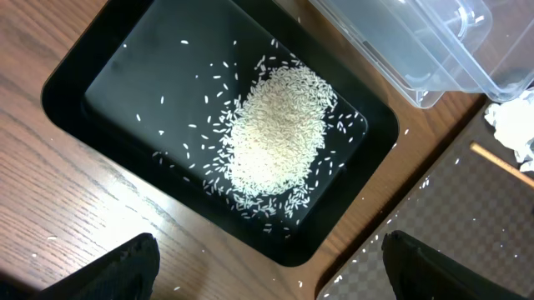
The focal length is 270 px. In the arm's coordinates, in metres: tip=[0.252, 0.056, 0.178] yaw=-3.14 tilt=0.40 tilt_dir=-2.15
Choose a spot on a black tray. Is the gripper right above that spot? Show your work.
Black tray: at (128, 65)
Going straight down, the gripper lands at: (225, 161)
Gap right in the picture ≈ -0.088 m
Gap up in the picture ≈ 0.091 m
Picture right, in the arm's axes = (cos(yaw), sin(yaw)) = (cos(-3.14), sin(-3.14)) = (-1.000, -0.002)
Picture up, in the arm's axes = (-sin(yaw), cos(yaw)) = (0.002, -1.000)
Move = gap right × picture right + gap up × picture up = -0.088 × (-1.000, -0.002) + 0.091 × (0.002, -1.000) = (0.088, -0.091) m
Goal = tip + move = (0.252, 0.056) + (0.088, -0.091) = (0.340, -0.035) m
Distance to move = √(0.088² + (-0.091)²) = 0.127 m
Lined up (within 0.02 m)? 0.127 ≥ 0.02, so no
